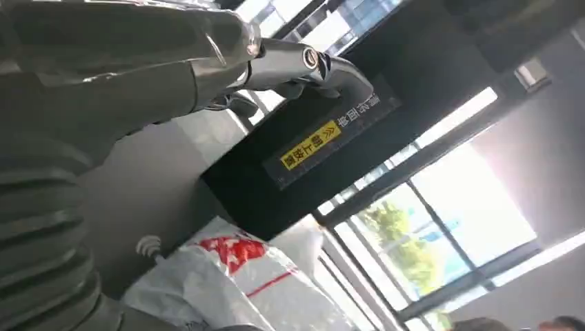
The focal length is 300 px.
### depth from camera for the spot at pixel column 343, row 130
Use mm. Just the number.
420

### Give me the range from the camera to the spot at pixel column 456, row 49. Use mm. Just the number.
379

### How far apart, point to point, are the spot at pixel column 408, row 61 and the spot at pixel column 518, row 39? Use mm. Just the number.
131

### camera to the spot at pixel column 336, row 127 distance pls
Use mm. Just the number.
421

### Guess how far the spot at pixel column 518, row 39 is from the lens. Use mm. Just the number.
362

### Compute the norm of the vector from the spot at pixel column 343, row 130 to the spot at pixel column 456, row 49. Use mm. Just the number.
177

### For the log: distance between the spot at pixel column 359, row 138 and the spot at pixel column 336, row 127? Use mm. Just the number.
35

